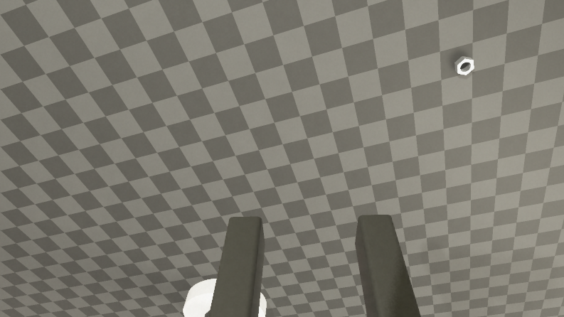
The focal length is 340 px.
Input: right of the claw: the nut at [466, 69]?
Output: Yes
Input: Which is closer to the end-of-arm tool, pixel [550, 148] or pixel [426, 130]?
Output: Pixel [426, 130]
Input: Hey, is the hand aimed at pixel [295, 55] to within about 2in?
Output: Yes
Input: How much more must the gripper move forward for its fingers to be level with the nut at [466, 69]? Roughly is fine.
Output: 5in
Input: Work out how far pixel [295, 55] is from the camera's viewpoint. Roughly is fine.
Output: 8in
